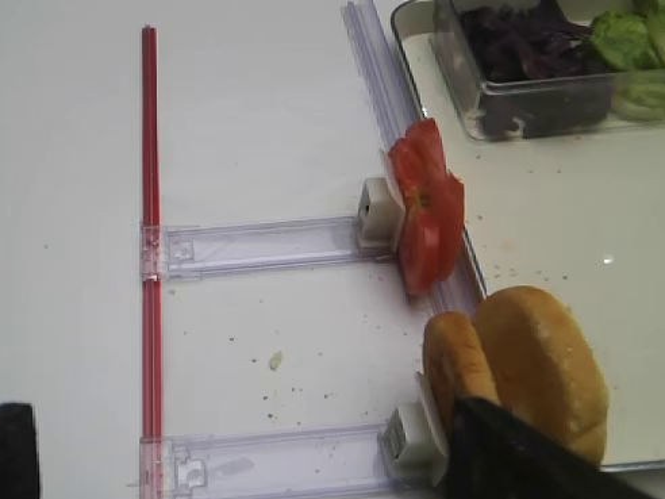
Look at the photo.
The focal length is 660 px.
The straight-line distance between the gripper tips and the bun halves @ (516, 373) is twenty centimetres.
